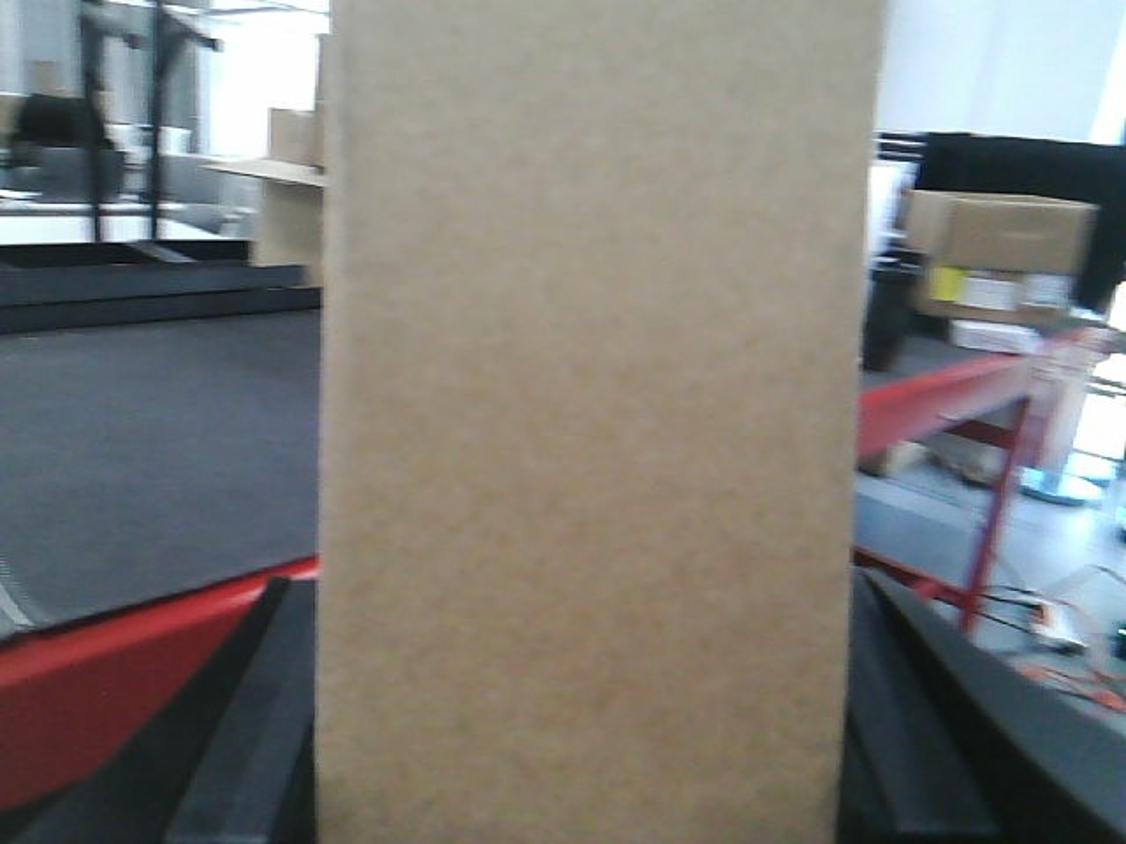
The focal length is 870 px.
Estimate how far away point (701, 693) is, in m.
0.11
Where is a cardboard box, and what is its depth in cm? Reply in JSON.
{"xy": [599, 442], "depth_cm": 10.8}
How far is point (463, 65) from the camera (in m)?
0.10
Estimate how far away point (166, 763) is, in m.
0.08
